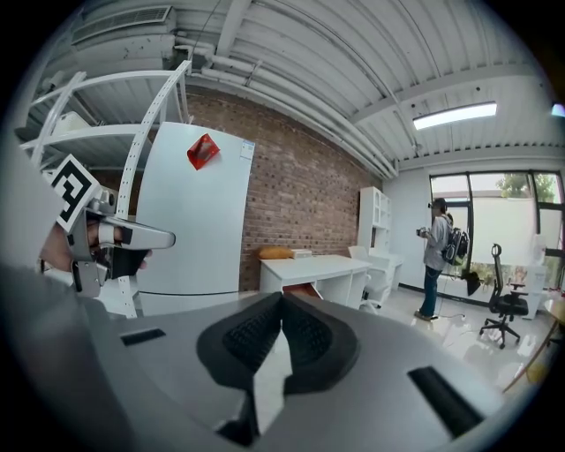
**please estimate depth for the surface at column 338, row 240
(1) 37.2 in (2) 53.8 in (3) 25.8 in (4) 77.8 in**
4

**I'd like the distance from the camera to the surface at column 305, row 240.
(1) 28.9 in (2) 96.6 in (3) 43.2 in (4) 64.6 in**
4

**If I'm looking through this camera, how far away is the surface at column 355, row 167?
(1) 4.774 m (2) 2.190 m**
2

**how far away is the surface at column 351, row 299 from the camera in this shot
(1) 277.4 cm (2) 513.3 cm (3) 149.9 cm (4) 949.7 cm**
3

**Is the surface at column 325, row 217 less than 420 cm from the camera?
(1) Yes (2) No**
1

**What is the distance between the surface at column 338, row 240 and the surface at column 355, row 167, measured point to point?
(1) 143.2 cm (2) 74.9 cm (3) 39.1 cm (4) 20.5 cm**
1

